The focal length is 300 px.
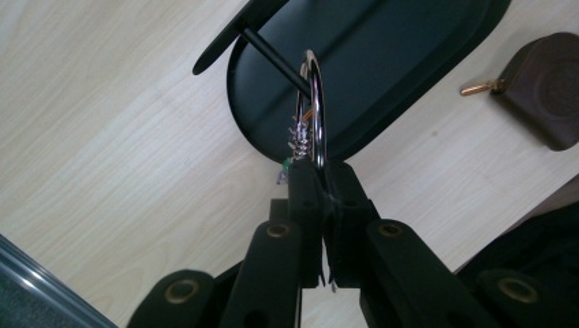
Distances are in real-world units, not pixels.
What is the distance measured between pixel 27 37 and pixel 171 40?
0.126 m

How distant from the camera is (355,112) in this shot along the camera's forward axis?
30.1 centimetres

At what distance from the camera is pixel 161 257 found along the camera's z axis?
31.9 centimetres

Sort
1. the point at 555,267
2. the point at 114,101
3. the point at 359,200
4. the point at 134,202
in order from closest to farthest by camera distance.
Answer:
the point at 359,200 < the point at 114,101 < the point at 134,202 < the point at 555,267

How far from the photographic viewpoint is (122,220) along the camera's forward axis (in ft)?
1.007

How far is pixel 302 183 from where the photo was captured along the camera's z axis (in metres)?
0.094

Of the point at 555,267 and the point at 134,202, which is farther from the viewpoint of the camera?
the point at 555,267

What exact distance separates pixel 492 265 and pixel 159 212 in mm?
428

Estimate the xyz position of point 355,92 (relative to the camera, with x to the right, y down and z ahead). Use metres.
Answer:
(0.068, -0.072, 0.297)

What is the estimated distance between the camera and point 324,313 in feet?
1.141

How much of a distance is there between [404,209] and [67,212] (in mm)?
357

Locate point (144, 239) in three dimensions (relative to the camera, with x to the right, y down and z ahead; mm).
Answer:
(-153, 81, 313)

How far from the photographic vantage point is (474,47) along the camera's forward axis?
28.0 cm

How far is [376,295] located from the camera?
0.232 feet

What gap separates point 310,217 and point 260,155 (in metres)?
0.228

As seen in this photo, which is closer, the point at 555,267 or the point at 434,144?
the point at 434,144

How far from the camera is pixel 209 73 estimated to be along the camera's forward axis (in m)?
0.284
